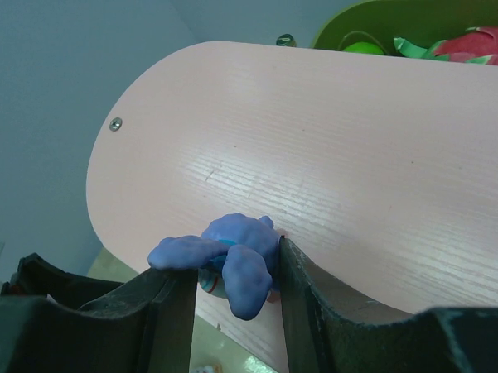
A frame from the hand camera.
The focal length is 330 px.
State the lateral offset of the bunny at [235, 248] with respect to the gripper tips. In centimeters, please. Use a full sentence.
The lateral move that lines the hand up with the bunny at [235, 248] is 0.1cm to the left.
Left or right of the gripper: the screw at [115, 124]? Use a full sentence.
Aligning the TCP with the screw at [115, 124] requires a shift to the left.
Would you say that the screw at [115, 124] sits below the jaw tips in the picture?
No.
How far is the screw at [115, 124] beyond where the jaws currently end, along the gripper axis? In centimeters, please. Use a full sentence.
The screw at [115, 124] lies ahead of the gripper tips, along the gripper axis, by 14.2cm.
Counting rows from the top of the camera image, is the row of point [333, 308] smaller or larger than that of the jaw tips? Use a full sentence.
The row number is larger for point [333, 308].
